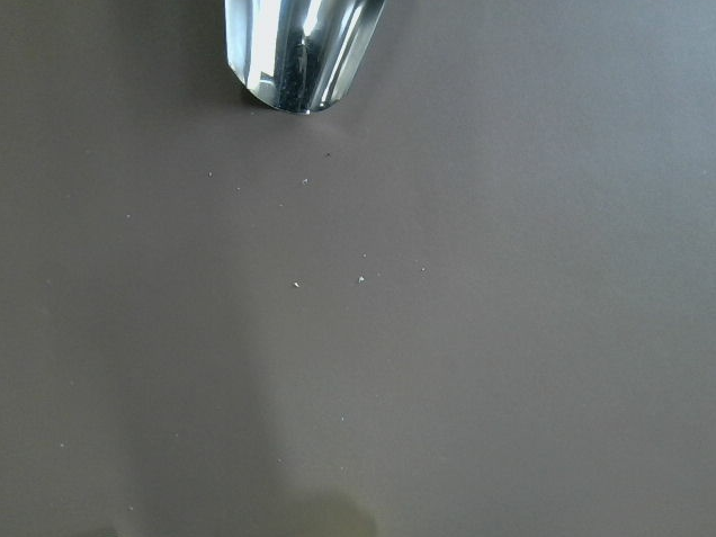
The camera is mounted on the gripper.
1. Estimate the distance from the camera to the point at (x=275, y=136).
Roughly 311mm.
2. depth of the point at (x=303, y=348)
Roughly 320mm.
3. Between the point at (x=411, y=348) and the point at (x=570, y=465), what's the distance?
Roughly 128mm.
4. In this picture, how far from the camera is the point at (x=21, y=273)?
Roughly 310mm.
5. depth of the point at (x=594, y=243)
Roughly 323mm.
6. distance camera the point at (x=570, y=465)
Roughly 333mm.
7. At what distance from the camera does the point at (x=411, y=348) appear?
Roughly 323mm.
